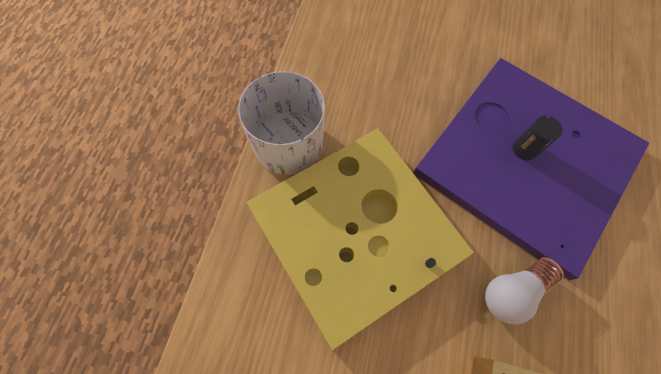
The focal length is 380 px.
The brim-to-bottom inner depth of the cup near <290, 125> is 7.2 cm.
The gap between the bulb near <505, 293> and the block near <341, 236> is 3.0 cm.
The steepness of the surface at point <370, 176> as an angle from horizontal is 0 deg.
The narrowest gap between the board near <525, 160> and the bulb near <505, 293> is 0.7 cm.
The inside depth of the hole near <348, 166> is 2.2 cm.
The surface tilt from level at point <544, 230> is 0 deg.
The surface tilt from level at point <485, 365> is 90 deg.
